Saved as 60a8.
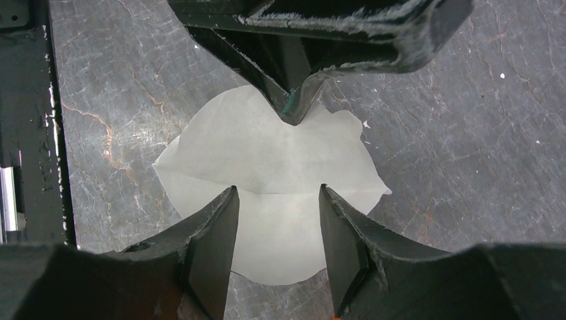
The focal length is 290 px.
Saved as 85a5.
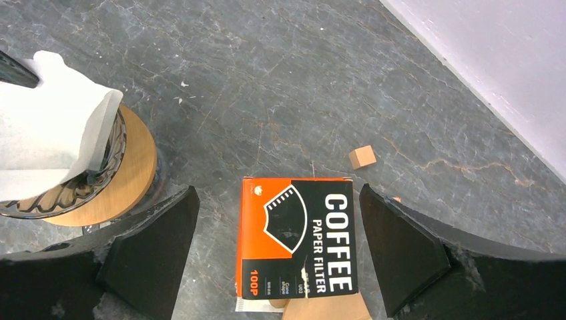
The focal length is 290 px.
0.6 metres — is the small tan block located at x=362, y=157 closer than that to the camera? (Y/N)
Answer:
Y
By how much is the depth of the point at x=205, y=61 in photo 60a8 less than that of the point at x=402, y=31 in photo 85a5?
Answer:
0.137 metres
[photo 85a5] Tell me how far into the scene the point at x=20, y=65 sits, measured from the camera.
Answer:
0.185 metres
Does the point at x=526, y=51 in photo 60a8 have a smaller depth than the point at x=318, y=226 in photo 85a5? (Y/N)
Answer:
N
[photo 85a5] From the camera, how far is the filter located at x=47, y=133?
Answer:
0.176 metres
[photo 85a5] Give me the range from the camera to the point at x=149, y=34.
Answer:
0.412 metres
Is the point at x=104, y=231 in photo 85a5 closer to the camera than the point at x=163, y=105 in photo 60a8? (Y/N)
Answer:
Y
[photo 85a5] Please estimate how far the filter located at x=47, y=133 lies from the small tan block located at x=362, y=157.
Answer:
0.335 metres
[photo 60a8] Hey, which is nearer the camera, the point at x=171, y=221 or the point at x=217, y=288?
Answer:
The point at x=217, y=288
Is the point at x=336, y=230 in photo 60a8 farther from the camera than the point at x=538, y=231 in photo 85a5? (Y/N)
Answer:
N
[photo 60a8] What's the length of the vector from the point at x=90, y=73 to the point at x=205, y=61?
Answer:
0.133 metres
